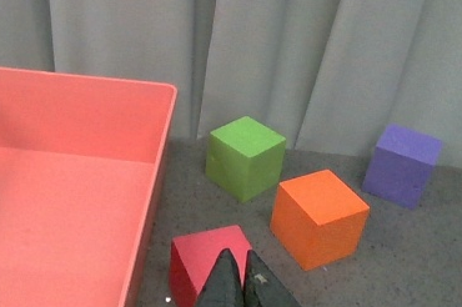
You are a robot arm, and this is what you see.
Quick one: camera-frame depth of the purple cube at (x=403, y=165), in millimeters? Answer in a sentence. Relative to the camera, the purple cube at (x=403, y=165) sits at a depth of 537 millimeters.
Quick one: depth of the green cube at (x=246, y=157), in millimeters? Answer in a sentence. Relative to the camera, the green cube at (x=246, y=157) sits at a depth of 519 millimeters.
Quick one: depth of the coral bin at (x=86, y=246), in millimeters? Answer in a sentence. Relative to the camera, the coral bin at (x=86, y=246) sits at a depth of 477 millimeters.
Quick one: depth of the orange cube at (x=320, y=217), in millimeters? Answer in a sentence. Relative to the camera, the orange cube at (x=320, y=217) sits at a depth of 440 millimeters.
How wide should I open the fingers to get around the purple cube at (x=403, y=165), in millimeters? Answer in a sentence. In reality, the purple cube at (x=403, y=165) is 64 millimeters wide.
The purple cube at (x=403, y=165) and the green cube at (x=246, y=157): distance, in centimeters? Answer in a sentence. The straight-line distance between the purple cube at (x=403, y=165) and the green cube at (x=246, y=157) is 17.4 centimeters.
